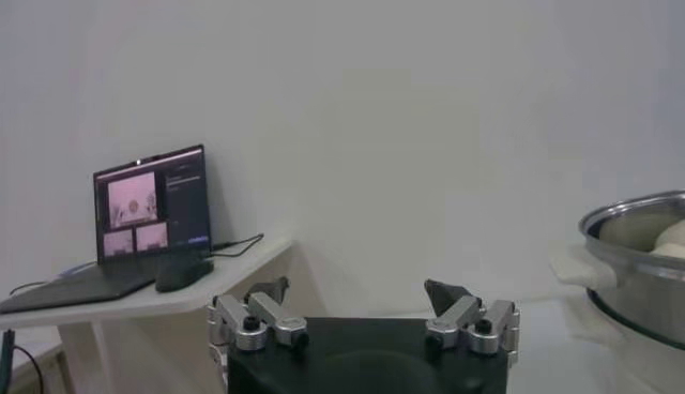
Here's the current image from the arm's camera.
How much does the handle at x=579, y=270 measure along its longest side, in cm? Answer in JSON.
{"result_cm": 6}
Nearer to camera: the handle at x=579, y=270, or the laptop at x=153, y=232? Answer in JSON.
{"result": "handle"}
What's the 3D distance the laptop at x=153, y=232 to the handle at x=579, y=270, in cm? Answer in JSON.
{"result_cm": 88}
